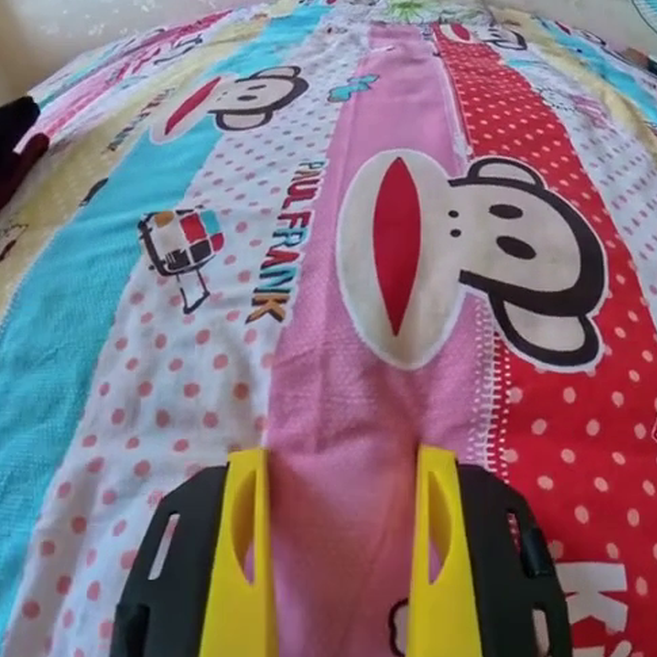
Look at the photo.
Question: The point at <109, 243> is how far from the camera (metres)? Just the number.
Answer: 0.247

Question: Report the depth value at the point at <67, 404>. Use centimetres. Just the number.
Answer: 16.9

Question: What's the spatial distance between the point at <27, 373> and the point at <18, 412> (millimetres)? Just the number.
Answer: 25

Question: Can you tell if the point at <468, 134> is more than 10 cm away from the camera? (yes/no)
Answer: Yes

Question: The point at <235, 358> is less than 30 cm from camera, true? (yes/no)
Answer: Yes

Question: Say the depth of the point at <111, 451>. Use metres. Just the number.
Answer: 0.150

